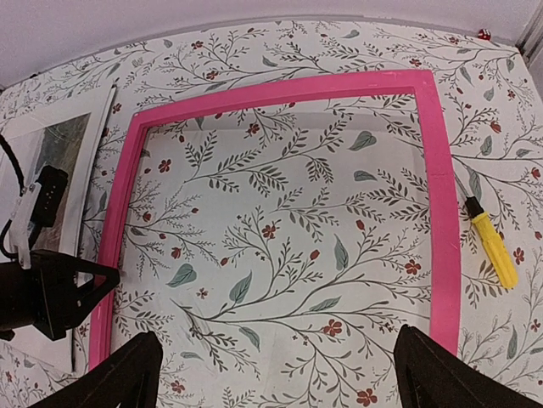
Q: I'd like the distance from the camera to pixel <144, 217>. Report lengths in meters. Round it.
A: around 0.29 meters
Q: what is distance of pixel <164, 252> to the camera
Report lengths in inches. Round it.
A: around 11 inches
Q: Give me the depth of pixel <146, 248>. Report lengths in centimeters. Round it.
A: around 28 centimeters
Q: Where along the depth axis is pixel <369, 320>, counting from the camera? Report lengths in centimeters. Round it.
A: around 23 centimeters
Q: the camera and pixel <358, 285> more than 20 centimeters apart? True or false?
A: true
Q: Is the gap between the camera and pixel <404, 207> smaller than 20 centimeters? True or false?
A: false
